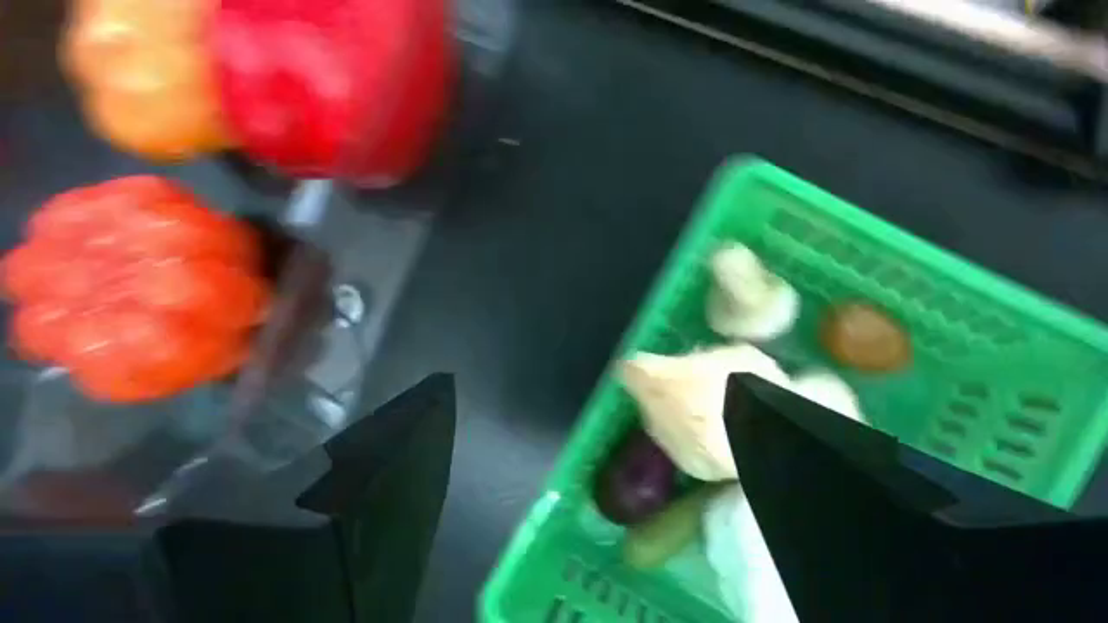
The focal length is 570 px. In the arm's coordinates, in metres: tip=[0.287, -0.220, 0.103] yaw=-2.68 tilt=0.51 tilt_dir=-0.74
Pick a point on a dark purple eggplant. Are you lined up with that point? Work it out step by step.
Dark purple eggplant: at (639, 471)
Where the gripper would land: (625, 397)
Offset right in the image: about 0.002 m
Offset up in the image: about -0.025 m
Image right, in the arm's axes = (cos(yaw), sin(yaw)) = (cos(-2.68), sin(-2.68)) = (-0.895, -0.445)
Image up, in the arm's axes = (-sin(yaw), cos(yaw)) = (0.445, -0.895)
Move = offset right * image right + offset up * image up = 0.002 * (-0.895, -0.445) + (-0.025) * (0.445, -0.895) = (-0.013, 0.021) m
Target = tip + move = (0.287, -0.220) + (-0.013, 0.021) = (0.274, -0.199) m
Length of the move = sqrt((-0.013)^2 + 0.021^2) = 0.025 m
Lined up (within 0.02 m)? 0.025 >= 0.02, so no
